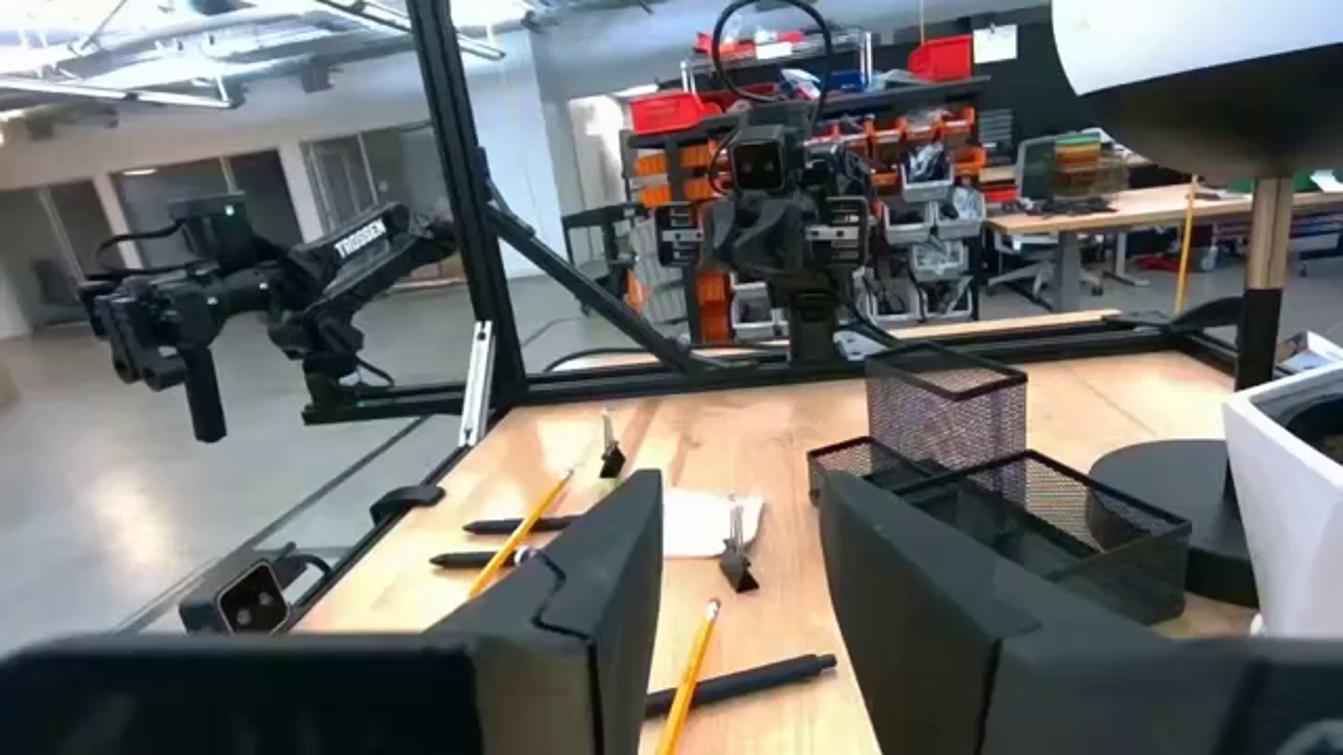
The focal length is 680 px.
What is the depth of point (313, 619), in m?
0.440
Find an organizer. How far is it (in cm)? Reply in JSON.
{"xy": [945, 395], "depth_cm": 40.2}
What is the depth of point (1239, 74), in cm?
28.4
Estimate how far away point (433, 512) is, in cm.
56.6
